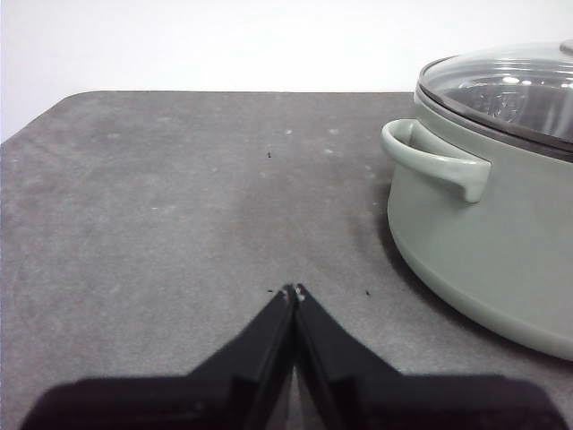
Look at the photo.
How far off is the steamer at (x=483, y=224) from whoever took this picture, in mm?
228 mm
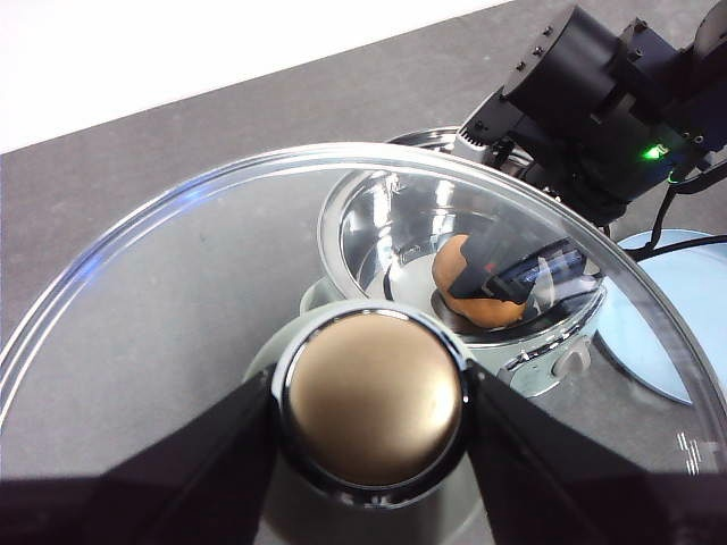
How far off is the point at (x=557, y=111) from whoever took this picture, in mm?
302 mm
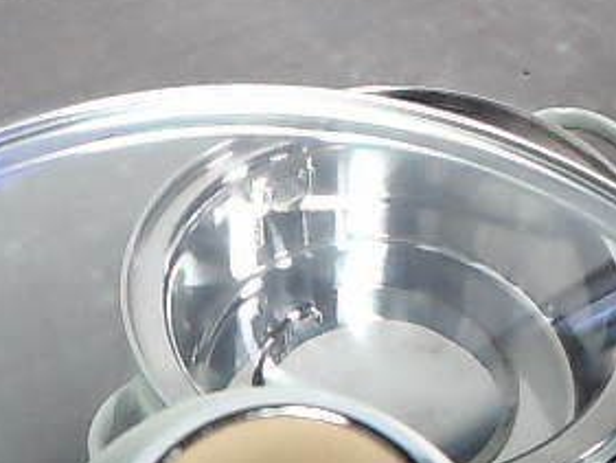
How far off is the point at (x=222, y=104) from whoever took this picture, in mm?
227 mm
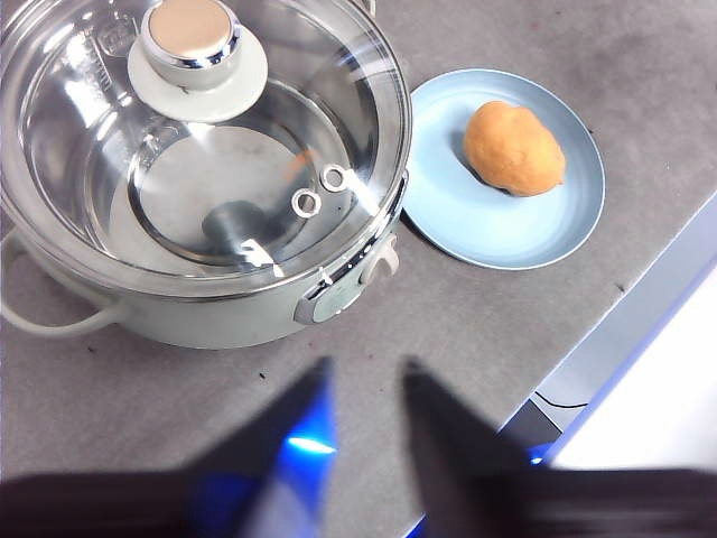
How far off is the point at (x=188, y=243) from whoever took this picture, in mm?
360 mm
